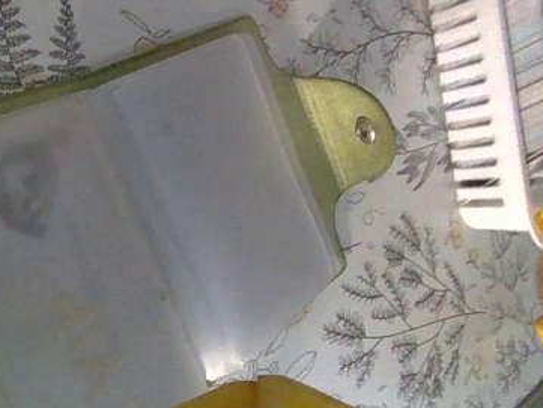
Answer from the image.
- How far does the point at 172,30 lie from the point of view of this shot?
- That's 192 mm.
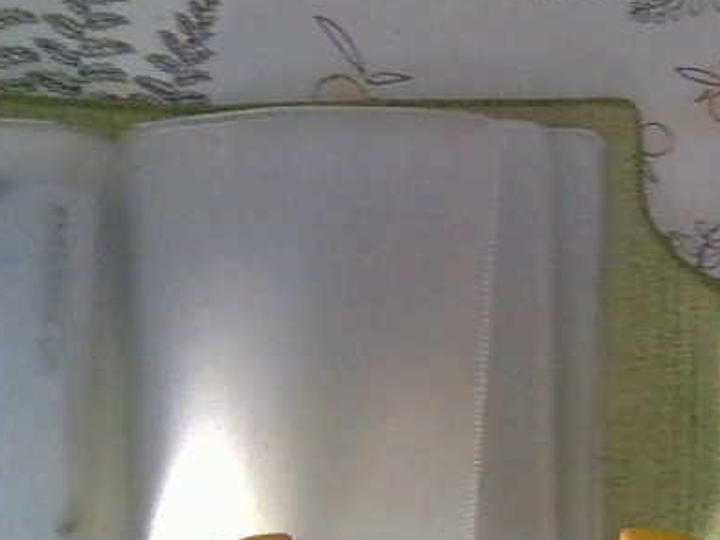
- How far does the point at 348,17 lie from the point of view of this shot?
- That's 120 mm.
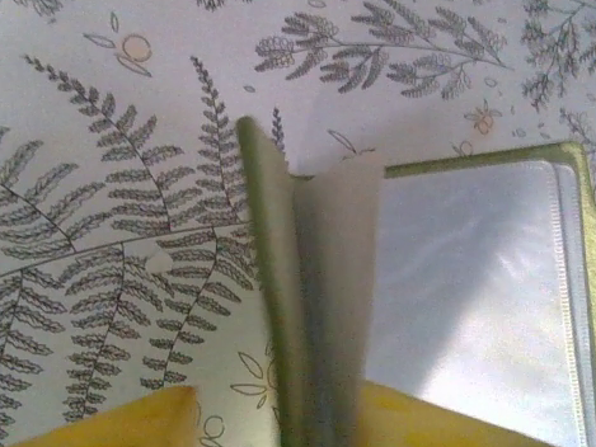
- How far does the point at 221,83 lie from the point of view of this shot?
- That's 141 mm.
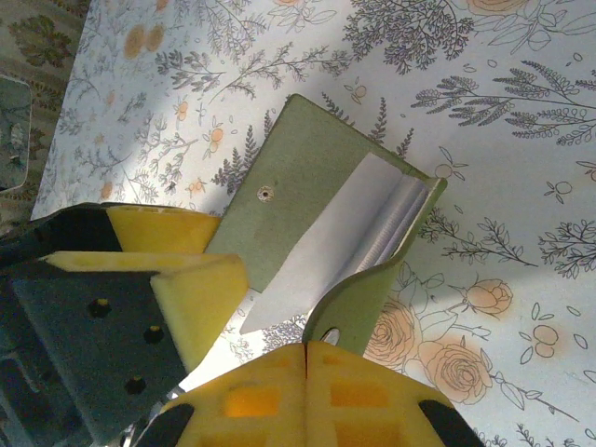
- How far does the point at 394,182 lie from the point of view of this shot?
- That's 180 mm.
